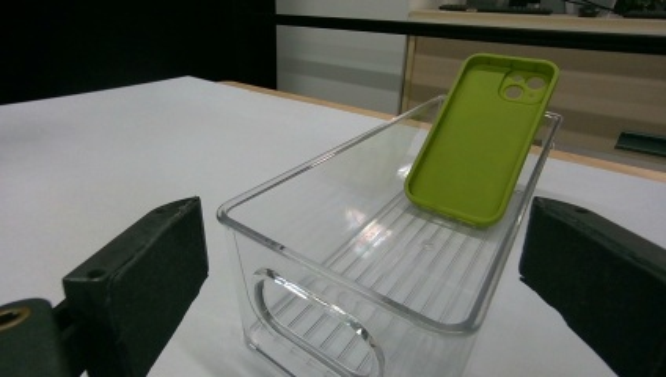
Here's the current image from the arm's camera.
Do you see a phone case anywhere? Answer yes or no.

Yes.

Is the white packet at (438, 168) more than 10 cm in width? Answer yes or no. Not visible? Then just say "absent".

absent

Can you see the bin? Answer yes or no.

Yes.

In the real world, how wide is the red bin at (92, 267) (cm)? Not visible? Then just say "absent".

absent

